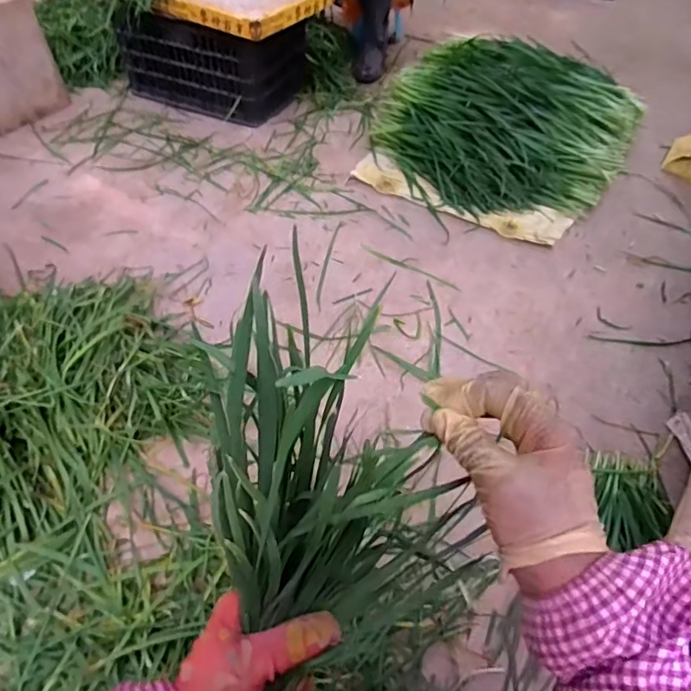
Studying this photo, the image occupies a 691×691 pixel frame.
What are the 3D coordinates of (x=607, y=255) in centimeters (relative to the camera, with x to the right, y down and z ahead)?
(55.3, -19.1, 111.7)

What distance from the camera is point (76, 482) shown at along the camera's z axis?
2.525 feet

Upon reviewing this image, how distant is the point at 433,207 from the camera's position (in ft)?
3.939

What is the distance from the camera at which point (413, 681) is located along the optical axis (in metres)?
0.632

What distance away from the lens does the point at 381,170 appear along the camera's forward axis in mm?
1280

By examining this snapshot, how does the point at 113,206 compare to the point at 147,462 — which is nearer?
the point at 147,462

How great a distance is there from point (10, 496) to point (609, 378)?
0.957 m

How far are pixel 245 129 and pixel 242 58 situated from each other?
0.167 meters

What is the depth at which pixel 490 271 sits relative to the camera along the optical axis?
3.580 ft

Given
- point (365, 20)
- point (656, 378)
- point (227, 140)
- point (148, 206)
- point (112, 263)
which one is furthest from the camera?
point (365, 20)

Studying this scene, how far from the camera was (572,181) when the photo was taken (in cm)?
119.4

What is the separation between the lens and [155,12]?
1249mm

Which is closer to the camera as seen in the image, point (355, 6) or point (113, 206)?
point (113, 206)

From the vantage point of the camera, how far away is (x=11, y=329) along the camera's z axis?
0.799m

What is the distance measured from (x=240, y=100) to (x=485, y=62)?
0.614 meters

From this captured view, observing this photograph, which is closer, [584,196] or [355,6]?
[584,196]

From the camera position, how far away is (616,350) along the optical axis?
95.6 cm

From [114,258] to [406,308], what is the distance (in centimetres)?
62.1

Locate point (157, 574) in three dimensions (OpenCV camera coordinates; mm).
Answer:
(-251, 306, 707)

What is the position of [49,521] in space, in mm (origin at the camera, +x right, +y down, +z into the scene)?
(-416, 248, 745)

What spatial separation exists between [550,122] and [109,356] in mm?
1061

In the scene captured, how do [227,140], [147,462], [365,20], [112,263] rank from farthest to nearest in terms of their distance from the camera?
[365,20]
[227,140]
[112,263]
[147,462]

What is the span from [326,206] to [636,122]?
75.5 cm
